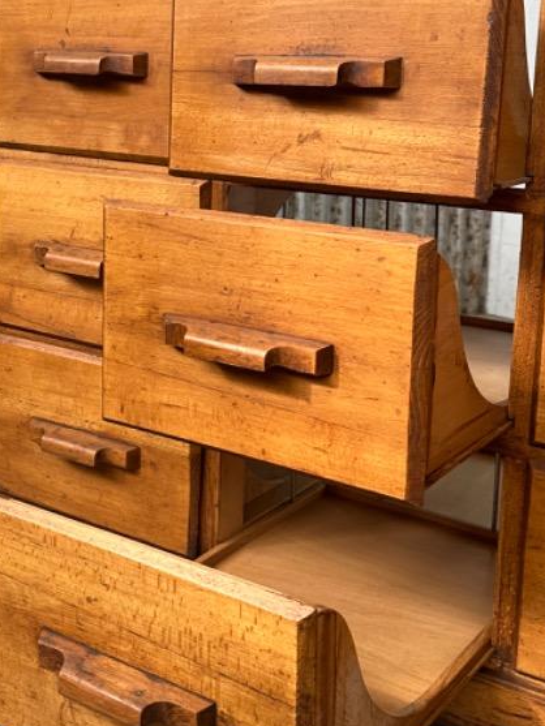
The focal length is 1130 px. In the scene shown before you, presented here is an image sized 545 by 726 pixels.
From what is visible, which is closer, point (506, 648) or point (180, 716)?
point (180, 716)

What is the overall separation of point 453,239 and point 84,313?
2279 millimetres

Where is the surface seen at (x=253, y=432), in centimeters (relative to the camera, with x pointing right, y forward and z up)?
(-2, 106, -6)

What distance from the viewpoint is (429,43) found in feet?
3.28

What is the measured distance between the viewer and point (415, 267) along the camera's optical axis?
920 mm

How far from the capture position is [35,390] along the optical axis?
4.99ft

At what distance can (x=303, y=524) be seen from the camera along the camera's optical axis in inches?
60.2

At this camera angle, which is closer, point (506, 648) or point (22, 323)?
point (506, 648)

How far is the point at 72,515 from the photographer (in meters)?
1.54

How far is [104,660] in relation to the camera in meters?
0.98

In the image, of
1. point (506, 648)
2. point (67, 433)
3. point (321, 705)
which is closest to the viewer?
point (321, 705)

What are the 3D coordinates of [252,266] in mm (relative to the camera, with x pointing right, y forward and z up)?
(-19, 1021, 88)

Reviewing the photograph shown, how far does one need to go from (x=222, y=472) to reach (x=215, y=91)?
487 millimetres

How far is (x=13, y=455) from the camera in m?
1.57

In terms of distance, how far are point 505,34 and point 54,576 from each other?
0.61 metres

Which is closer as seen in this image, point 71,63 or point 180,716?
point 180,716

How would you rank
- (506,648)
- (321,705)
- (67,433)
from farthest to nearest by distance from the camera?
(67,433) > (506,648) > (321,705)

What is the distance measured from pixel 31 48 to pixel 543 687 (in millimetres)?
959

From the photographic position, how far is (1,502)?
39.8 inches

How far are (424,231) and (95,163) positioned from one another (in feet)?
6.99

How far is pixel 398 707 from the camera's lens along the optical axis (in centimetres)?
111

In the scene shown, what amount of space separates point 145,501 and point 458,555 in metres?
0.40

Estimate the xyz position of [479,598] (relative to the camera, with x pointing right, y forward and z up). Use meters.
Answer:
(0.23, 1.35, -0.27)
